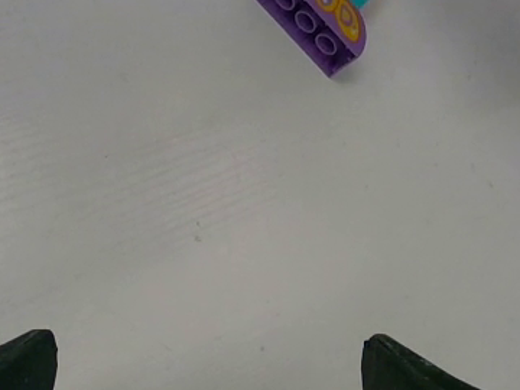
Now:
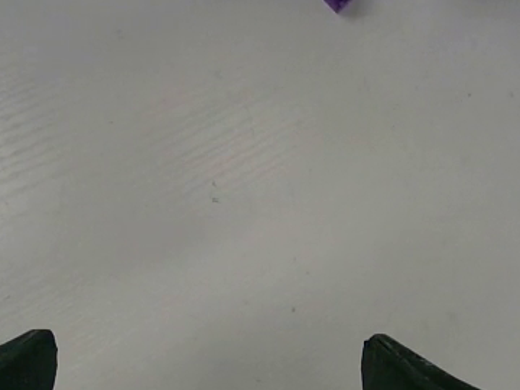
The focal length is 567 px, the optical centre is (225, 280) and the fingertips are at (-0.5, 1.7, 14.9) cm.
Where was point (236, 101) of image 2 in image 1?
[226, 148]
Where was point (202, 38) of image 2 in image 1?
[200, 88]
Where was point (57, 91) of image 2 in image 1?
[58, 122]
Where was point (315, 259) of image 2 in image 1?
[287, 302]
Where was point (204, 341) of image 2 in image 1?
[175, 372]
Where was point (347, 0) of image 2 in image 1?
[339, 68]
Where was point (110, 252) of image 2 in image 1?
[93, 278]
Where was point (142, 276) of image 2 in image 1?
[121, 304]
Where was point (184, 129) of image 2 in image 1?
[174, 169]
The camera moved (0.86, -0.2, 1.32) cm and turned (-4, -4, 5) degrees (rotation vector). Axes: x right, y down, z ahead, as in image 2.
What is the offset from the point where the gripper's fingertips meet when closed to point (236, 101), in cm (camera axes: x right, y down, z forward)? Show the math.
Match in image 1: (226, 148)
Lens distortion: small
With the camera's turn undone = (226, 148) rotated by (4, 4, -5) degrees = (252, 104)
Shift in x = 252 − 236 = 16 px
Pixels from centre = 252 − 225 = 27 px
Depth = (focal length × move right − pixels from centre × move ahead) / shift = (567 × 0.86 − 27 × 1.32) / 16 = (487.62 − 35.64) / 16 = 451.98 / 16 = 28.2 cm
Right of the camera = (x − centre x) × depth / focal length = (236 − 225) × 28.2 / 567 = 0.5 cm
Down from the camera = (y − centre y) × depth / focal length = (101 − 280) × 28.2 / 567 = -8.9 cm
Offset = (right, down, depth) − fingertips = (0.5, -8.9, 28.2) − (-0.5, 1.7, 14.9) = (1.0, -10.6, 13.3) cm
Between the fingers? no
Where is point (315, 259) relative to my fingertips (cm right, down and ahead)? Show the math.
Match in image 1: (287, 302)
Lens distortion: small
With the camera's turn undone = (287, 302) rotated by (4, 4, -5) degrees = (327, 255)
Shift in x = 327 − 315 = 12 px
Pixels from centre = 327 − 225 = 102 px
Depth = (focal length × move right − pixels from centre × move ahead) / shift = (567 × 0.86 − 102 × 1.32) / 12 = (487.62 − 134.64) / 12 = 352.98 / 12 = 29.4 cm
Right of the camera = (x − centre x) × depth / focal length = (315 − 225) × 29.4 / 567 = 4.7 cm
Down from the camera = (y − centre y) × depth / focal length = (259 − 280) × 29.4 / 567 = -1.1 cm
Offset = (right, down, depth) − fingertips = (4.7, -1.1, 29.4) − (-0.5, 1.7, 14.9) = (5.2, -2.8, 14.5) cm
Between the fingers? no
